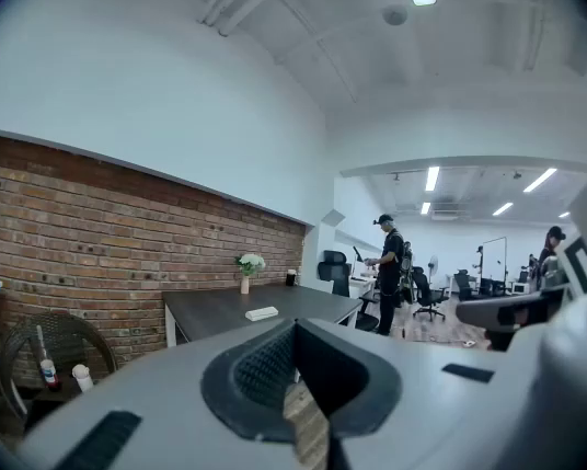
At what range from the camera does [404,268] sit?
6.316 feet

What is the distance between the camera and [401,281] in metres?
1.938

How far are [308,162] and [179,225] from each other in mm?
1455

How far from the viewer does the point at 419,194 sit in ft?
13.356

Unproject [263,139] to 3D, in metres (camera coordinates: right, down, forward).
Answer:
(-0.252, -0.801, 1.262)

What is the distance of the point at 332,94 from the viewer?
177.9 centimetres

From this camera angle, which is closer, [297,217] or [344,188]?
[297,217]

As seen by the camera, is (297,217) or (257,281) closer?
(257,281)

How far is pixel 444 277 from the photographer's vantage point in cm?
418.4

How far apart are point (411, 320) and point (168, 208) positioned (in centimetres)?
393.0

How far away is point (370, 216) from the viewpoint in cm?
410.7

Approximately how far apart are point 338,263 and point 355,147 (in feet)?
4.809

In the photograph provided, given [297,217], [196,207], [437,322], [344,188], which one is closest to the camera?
[196,207]

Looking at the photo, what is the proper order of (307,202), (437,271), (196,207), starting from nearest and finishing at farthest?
(196,207), (307,202), (437,271)

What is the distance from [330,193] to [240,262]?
128.5 centimetres

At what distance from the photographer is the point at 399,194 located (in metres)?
4.345

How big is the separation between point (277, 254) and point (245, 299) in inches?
26.75

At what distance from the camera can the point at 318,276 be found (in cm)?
184.3

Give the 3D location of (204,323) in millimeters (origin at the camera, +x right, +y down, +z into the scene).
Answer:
(-373, 372, 594)

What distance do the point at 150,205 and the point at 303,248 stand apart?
61.51 inches

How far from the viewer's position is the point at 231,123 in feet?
3.342

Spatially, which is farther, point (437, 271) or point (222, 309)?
point (437, 271)

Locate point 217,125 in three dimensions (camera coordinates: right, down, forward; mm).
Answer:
(-513, -741, 938)
